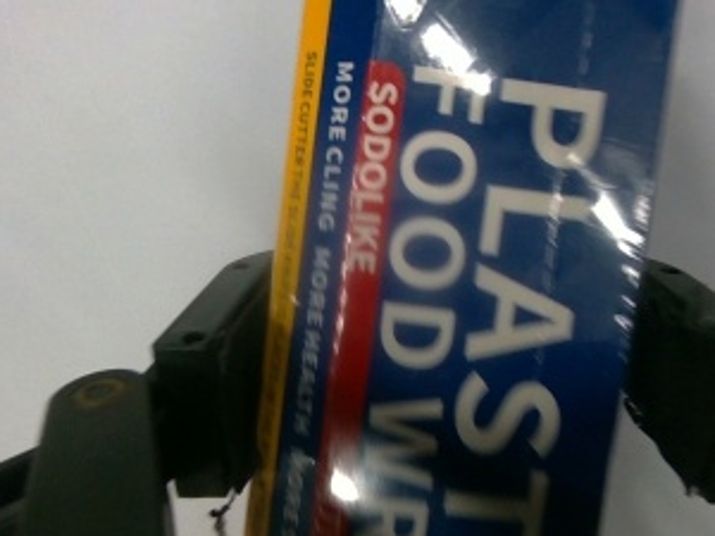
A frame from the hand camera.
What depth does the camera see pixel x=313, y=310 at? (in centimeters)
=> 7.5
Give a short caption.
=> Printed box between gripper fingers
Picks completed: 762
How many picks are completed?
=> 762 picks
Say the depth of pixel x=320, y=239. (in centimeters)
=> 7.5
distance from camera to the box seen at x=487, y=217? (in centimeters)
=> 6.9
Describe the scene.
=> A shiny blue box with large white lettering, a red band and a yellow-orange edge sits between the black fingers of a gripper. The background is a plain, pale surface.
